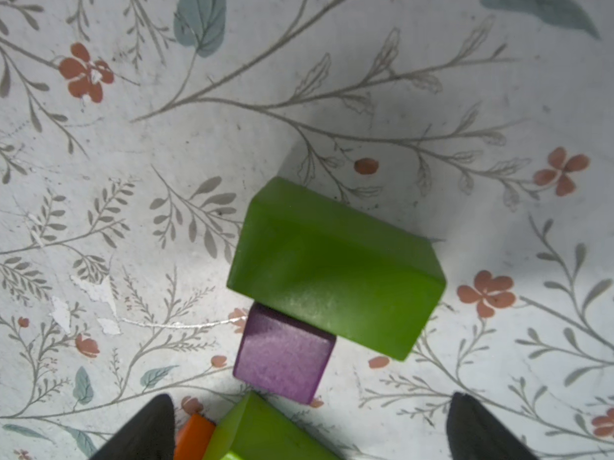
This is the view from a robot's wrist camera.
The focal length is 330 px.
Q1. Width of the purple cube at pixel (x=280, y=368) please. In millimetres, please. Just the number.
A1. 29

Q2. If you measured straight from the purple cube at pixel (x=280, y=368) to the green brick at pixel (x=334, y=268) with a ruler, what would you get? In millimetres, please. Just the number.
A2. 40

